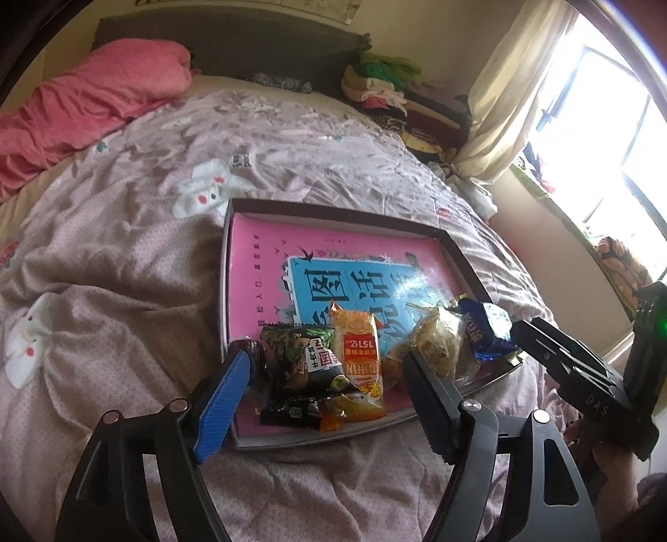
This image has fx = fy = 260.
[request] Estimate depth: the green-black pack at (304, 362). (Unit: cm)
[reply] 13 centimetres.
[request] Estimate, in the real 3D scene, the distance from the blue pack at (487, 333) to the mauve quilt at (124, 271). (Unit: cm)
[reply] 30 centimetres.
[request] Nearer to camera: the mauve quilt at (124, 271), or the dark-rimmed tray at (333, 210)?
[reply] The mauve quilt.
[request] How far away does the pink book at (259, 259) sit from the point where this was shot in cm?
[reply] 23 centimetres.
